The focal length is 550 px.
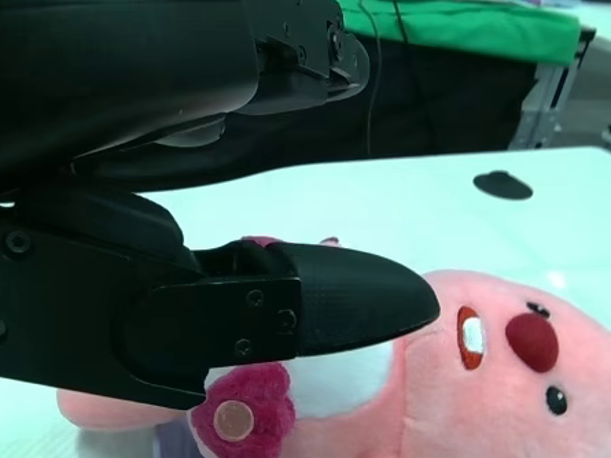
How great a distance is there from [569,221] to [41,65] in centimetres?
54.8

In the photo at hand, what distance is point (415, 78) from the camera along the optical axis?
2.847 feet

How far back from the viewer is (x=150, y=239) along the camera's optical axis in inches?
3.69

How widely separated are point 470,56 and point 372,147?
0.204 meters

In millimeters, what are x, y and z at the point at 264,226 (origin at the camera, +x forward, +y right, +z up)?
(468, -36, 2)

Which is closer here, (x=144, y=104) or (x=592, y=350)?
(x=144, y=104)

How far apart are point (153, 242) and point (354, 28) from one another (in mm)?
781

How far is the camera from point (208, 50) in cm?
7.3

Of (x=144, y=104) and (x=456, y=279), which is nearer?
(x=144, y=104)

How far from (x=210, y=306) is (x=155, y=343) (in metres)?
0.011

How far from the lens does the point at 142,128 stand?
0.234 feet

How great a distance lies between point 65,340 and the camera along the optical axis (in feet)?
0.277

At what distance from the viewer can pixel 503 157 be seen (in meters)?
0.656

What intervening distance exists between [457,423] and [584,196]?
460 millimetres

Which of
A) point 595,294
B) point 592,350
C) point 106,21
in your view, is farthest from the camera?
point 595,294

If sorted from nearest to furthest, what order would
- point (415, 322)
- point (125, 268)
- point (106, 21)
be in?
1. point (106, 21)
2. point (125, 268)
3. point (415, 322)

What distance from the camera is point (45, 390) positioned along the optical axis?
292 millimetres

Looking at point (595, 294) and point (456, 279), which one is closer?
point (456, 279)

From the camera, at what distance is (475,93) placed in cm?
91.2

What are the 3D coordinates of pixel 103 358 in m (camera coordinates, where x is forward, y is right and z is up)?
(0.088, -0.034, -0.022)

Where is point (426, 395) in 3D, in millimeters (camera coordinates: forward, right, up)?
(202, 44, -61)

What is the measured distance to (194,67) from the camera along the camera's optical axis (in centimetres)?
7.2

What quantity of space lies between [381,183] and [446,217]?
0.083m
